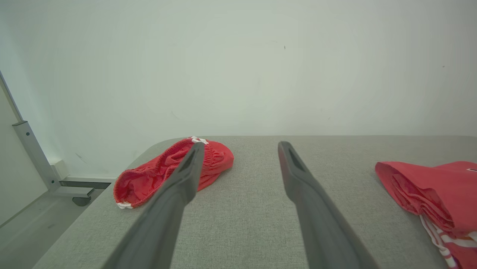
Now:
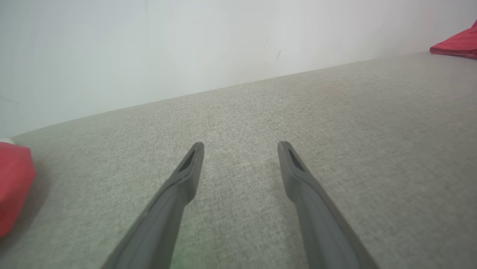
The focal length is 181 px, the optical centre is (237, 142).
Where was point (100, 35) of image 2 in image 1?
[230, 98]
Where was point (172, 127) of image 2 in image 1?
[269, 151]
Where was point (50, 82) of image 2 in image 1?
[197, 115]
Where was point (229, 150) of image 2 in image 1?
hidden
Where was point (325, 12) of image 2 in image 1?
[364, 101]
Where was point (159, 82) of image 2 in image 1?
[251, 125]
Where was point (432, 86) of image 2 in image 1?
[400, 159]
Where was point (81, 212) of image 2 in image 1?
[246, 168]
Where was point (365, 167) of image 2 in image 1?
[339, 177]
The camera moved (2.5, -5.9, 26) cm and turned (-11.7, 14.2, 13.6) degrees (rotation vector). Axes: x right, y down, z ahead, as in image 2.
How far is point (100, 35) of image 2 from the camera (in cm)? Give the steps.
In image 1: (230, 98)
Lens distortion: too large to triangulate
Depth by eye ~ 32.4 cm
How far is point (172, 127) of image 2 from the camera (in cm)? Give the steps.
In image 1: (269, 151)
Lens distortion: small
With the camera's turn undone = (269, 151) rotated by (11.7, -14.2, -13.6) degrees = (221, 112)
Disparity in x = 221 - 172 = 49 px
Pixels from centre = 221 - 237 = -16 px
Depth = (focal length * move right - pixels from centre * move ahead) / disparity = (181 * 2.5 - (-16) * 26) / 49 = (452.5 - (-416)) / 49 = 868.5 / 49 = 17.7 cm
